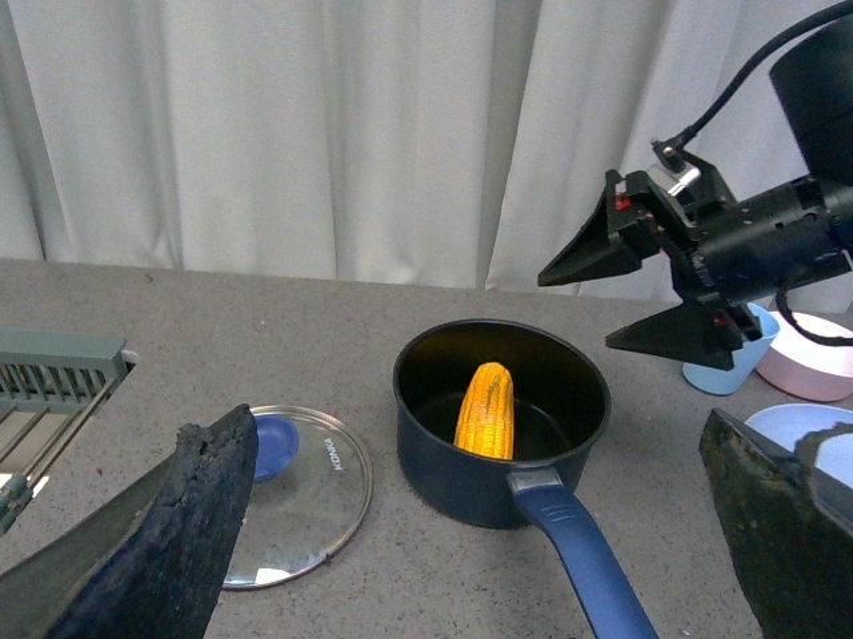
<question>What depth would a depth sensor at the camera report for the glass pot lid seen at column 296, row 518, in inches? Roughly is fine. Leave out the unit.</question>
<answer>16</answer>
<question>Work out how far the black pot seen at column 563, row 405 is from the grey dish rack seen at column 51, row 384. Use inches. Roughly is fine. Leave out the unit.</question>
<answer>21</answer>
